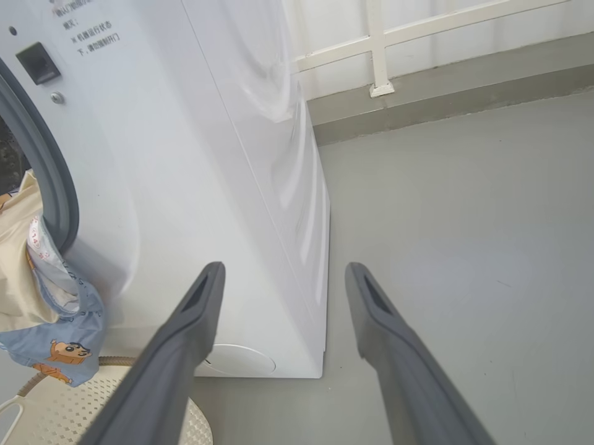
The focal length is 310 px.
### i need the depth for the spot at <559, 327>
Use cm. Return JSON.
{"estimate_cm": 39.4}

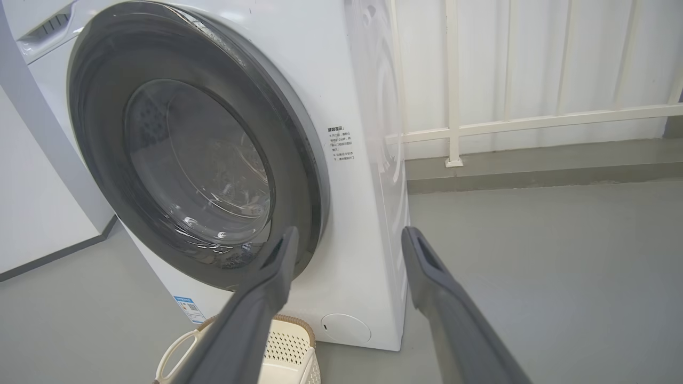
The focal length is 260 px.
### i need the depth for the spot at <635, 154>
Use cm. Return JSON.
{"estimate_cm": 86.0}

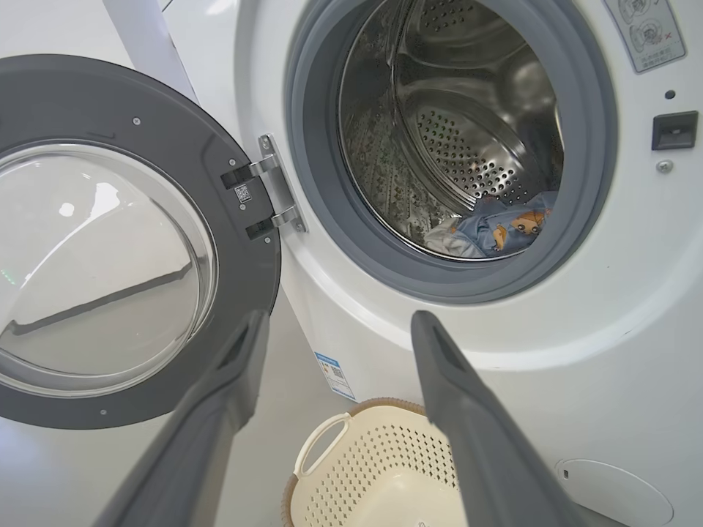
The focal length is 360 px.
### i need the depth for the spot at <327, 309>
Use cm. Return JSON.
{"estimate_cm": 51.3}

